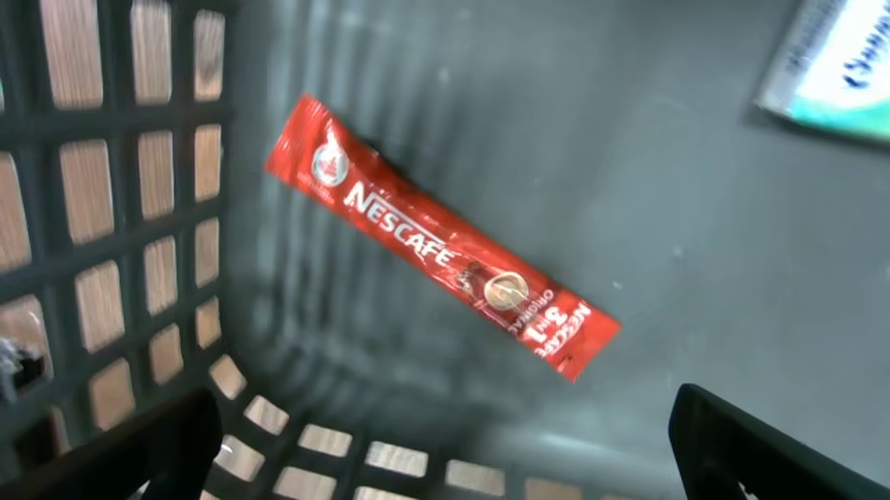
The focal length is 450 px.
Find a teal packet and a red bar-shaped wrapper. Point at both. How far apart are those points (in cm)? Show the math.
Teal packet: at (826, 85), depth ~ 12.9 cm
Red bar-shaped wrapper: at (323, 161), depth ~ 16.8 cm
Offset across the image ~ 15.7 cm
Depth offset = 16.8 - 12.9 = 3.9 cm
Straight-line distance = sqrt(offset across the image**2 + depth offset**2) = sqrt(15.7**2 + 3.9**2) = 16.2 cm
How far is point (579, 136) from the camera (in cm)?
16.5
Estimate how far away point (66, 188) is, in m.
0.106
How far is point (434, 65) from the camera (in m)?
0.162
